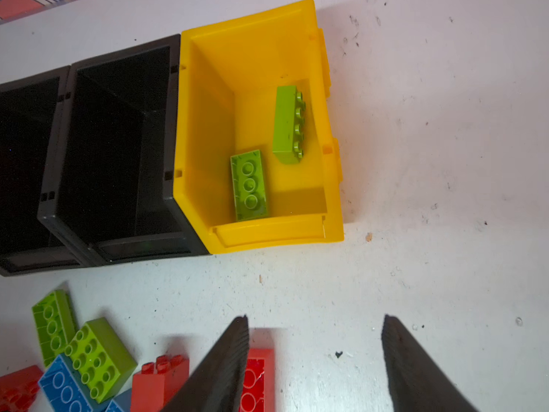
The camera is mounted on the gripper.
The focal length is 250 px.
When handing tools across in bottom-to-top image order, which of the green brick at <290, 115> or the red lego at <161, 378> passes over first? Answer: The red lego.
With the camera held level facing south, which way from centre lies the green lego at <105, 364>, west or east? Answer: East.
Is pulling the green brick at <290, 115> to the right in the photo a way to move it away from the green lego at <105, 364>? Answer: Yes.
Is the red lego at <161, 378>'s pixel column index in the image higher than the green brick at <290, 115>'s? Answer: No.
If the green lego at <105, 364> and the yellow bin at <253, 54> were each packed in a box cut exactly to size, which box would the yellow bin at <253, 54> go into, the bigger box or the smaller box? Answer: The bigger box.
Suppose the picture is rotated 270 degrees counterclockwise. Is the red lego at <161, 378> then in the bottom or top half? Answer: Top.
